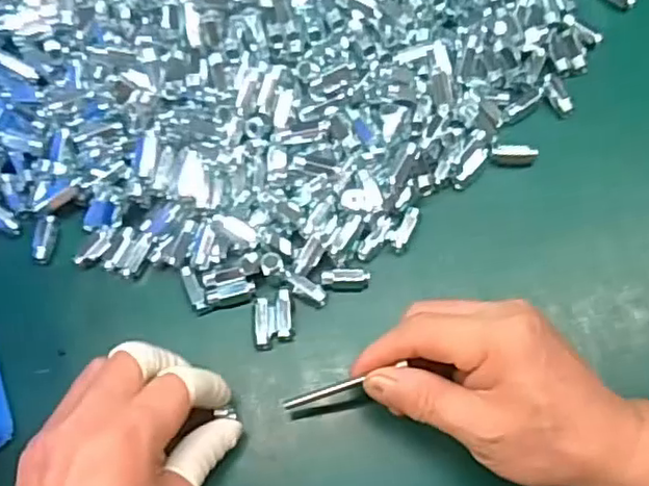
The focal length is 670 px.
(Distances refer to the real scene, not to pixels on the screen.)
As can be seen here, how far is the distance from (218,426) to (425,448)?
0.11m

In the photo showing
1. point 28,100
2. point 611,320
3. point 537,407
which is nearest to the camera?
point 537,407

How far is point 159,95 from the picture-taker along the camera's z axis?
0.40m

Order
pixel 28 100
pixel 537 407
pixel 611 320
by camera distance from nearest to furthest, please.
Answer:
pixel 537 407
pixel 611 320
pixel 28 100

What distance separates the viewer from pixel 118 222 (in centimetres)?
39.6

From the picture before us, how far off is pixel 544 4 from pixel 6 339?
390 millimetres

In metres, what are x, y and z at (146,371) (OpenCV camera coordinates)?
(-0.086, 0.063, 0.316)

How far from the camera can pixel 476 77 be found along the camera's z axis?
425 millimetres

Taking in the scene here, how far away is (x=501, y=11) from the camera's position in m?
0.44

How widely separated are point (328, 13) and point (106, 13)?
13.2cm

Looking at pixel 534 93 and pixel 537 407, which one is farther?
pixel 534 93

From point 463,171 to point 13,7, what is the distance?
29.8cm

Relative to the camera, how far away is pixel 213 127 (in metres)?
0.40

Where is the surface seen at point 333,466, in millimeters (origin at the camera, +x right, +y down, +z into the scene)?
(5, 123, 350)

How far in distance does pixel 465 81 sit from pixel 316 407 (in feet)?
0.72

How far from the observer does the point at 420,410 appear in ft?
1.03

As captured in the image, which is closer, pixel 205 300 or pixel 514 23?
pixel 205 300

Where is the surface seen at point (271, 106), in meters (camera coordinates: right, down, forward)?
(-0.030, -0.077, 0.405)

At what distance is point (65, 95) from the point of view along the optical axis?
41.8 centimetres

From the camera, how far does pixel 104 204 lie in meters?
0.40

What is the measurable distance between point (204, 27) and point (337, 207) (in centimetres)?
13.0

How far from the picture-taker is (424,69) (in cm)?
41.9
